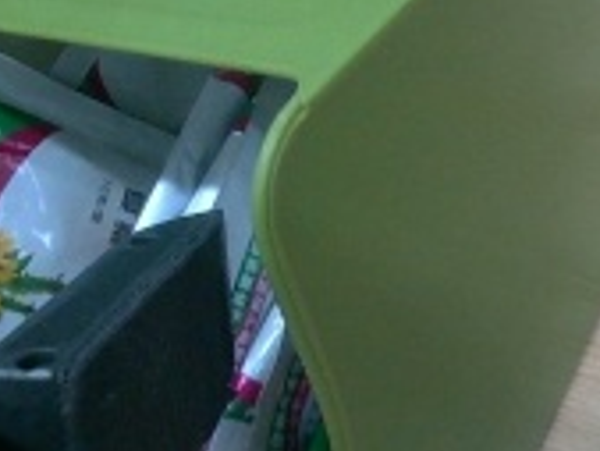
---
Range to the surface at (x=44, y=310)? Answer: 7.7cm
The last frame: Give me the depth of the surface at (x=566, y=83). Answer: 14.9cm
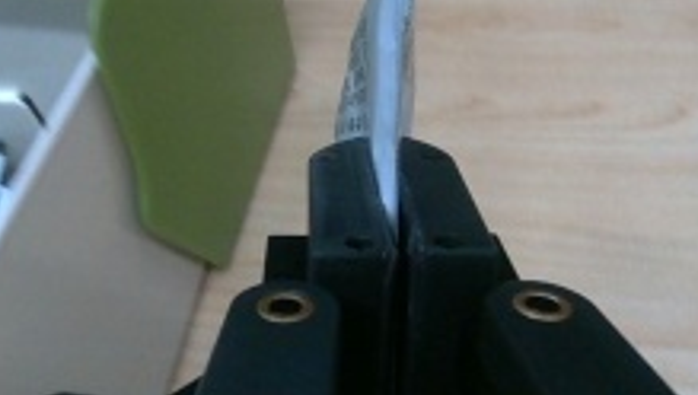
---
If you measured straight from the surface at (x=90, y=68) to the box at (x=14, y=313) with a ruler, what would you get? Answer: 6.0cm
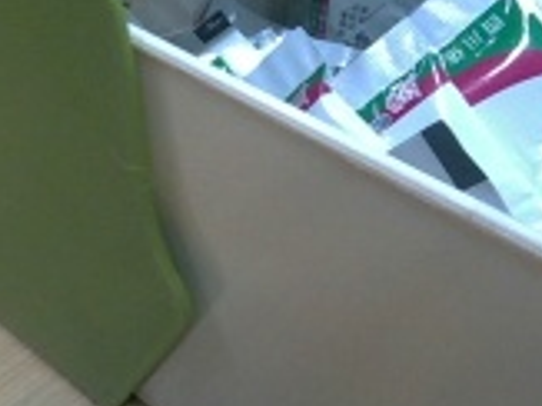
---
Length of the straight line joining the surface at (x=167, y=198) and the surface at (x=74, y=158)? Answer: 2.0cm
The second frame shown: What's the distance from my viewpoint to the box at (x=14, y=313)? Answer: 14.4cm
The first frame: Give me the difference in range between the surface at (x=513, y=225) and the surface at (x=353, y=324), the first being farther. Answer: 3.7cm
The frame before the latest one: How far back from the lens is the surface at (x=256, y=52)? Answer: 27.6cm
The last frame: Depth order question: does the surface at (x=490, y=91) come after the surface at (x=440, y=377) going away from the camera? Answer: Yes
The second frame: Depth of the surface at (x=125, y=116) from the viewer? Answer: 17.7cm
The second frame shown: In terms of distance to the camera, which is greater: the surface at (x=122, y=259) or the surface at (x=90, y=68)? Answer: The surface at (x=122, y=259)
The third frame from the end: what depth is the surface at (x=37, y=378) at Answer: 6.6cm
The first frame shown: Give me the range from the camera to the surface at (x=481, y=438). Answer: 14.9cm
